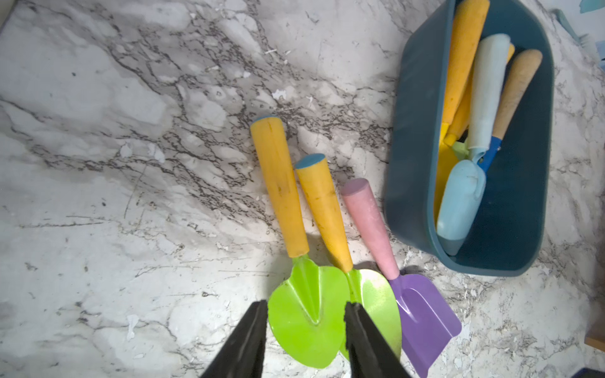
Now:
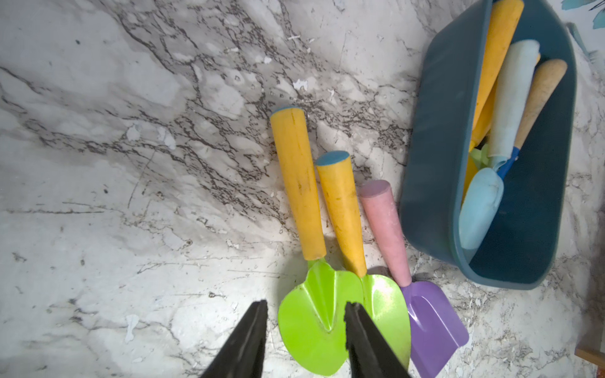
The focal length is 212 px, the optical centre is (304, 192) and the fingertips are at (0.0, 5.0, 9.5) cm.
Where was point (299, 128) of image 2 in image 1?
[276, 135]
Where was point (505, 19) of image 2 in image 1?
[471, 17]
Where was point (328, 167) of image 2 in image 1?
[305, 169]
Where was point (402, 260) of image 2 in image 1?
[387, 254]
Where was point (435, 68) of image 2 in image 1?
[410, 68]
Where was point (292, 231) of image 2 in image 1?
[279, 231]
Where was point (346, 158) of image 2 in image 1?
[321, 160]
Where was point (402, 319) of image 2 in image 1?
[392, 311]
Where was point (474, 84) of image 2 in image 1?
[441, 82]
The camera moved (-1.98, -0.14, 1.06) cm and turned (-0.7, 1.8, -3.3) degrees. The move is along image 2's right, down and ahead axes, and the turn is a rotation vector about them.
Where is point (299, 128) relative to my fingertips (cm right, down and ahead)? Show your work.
Match in image 1: (276, 135)
Lens distortion: small
Corrected for the turn = (276, 135) rotated by (0.7, -1.8, 3.3) degrees = (273, 130)
Shift in x = 273 - 299 = -26 px
Pixels from centre = 273 - 304 = -31 px
Depth = (focal length * move right - pixels from centre * move ahead) / shift = (212 * (-1.98) - (-31) * 1.06) / (-26) = (-419.76 - (-32.86)) / (-26) = -386.9 / (-26) = 14.9 cm
Right of the camera ~ -0.4 cm
Down from the camera ~ -4.2 cm
From the fingertips = (right, down, depth) - fingertips = (-0.4, -4.2, 14.9) - (0.0, 5.0, 9.5) = (-0.4, -9.2, 5.4) cm
Would the fingertips close on that exact spot? no
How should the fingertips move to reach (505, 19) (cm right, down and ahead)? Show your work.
Match in image 1: (471, 17)
Lens distortion: small
Corrected for the turn = (471, 17) rotated by (0.7, -1.8, 3.3) degrees = (472, 27)
Shift in x = 472 - 505 = -33 px
Pixels from centre = 472 - 304 = 168 px
Depth = (focal length * move right - pixels from centre * move ahead) / shift = (212 * (-1.98) - 168 * 1.06) / (-33) = (-419.76 - 178.08) / (-33) = -597.84 / (-33) = 18.1 cm
Right of the camera ~ 17.1 cm
Down from the camera ~ -13.9 cm
From the fingertips = (right, down, depth) - fingertips = (17.1, -13.9, 18.1) - (0.0, 5.0, 9.5) = (17.1, -18.9, 8.6) cm
Would the fingertips close on that exact spot? no
